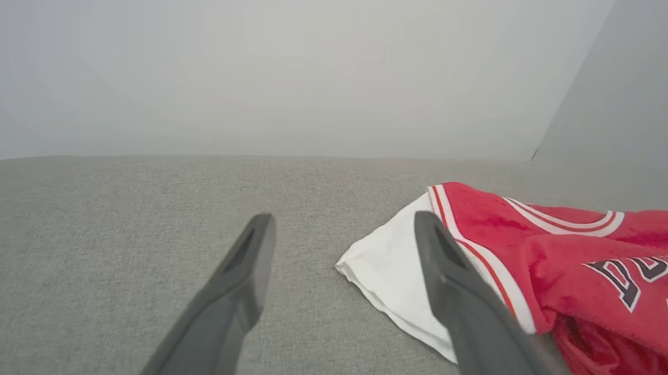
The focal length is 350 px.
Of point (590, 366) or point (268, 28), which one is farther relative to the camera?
point (268, 28)

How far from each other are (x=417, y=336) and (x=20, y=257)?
299 mm

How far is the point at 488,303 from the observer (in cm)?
7.1

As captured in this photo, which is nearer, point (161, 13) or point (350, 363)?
point (350, 363)

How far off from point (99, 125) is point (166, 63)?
0.143m

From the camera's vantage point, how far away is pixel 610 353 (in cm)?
21.9

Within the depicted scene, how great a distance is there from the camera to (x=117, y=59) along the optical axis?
1.558 feet

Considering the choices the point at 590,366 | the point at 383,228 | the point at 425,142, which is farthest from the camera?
the point at 425,142

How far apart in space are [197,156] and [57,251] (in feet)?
0.535

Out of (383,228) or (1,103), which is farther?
(1,103)

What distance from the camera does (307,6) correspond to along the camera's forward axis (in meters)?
0.485

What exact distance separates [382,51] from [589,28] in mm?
407

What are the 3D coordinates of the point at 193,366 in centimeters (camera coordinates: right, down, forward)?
(-2.6, 3.3, 6.7)

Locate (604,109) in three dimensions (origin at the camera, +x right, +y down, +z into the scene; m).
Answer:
(0.590, -0.169, 0.722)

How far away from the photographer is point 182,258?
0.914 feet

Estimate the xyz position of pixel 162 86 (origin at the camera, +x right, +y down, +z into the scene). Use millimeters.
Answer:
(-249, -148, 510)

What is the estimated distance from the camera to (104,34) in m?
0.453

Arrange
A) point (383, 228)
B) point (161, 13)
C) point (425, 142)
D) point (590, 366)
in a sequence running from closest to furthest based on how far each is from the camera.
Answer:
point (590, 366)
point (383, 228)
point (161, 13)
point (425, 142)

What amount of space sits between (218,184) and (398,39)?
0.369 metres

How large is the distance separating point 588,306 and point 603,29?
25.58 inches

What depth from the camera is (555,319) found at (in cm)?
23.8

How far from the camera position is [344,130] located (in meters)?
0.626

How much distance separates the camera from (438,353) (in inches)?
9.41
